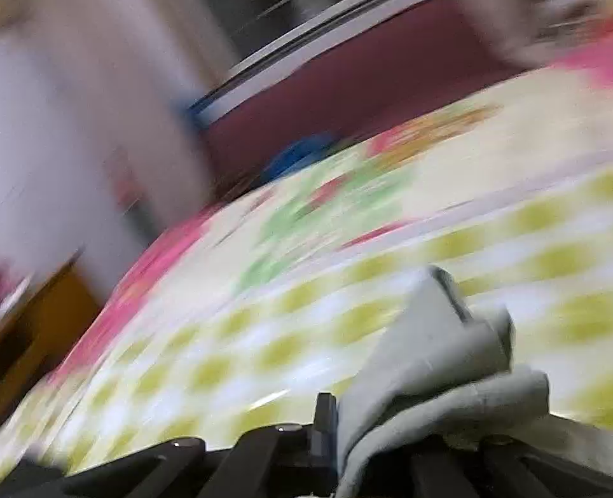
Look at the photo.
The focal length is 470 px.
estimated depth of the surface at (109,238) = 2.57 meters
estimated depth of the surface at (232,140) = 2.47 meters
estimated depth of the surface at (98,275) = 2.41 meters
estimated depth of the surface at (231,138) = 2.48 meters
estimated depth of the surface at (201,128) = 2.58 meters
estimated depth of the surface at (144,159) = 2.54 meters
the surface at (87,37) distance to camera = 2.35 meters
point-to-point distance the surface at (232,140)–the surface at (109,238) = 0.90 meters
